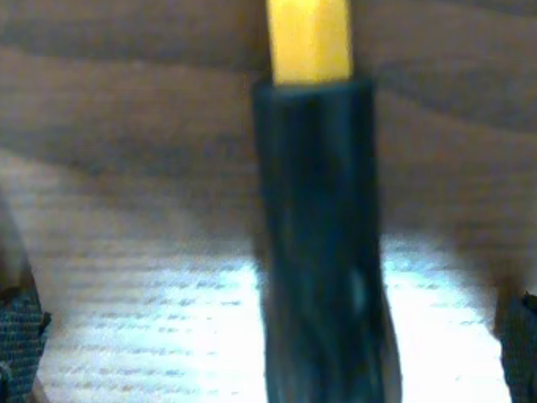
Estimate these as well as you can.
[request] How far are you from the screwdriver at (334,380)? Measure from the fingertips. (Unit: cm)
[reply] 2.0 cm
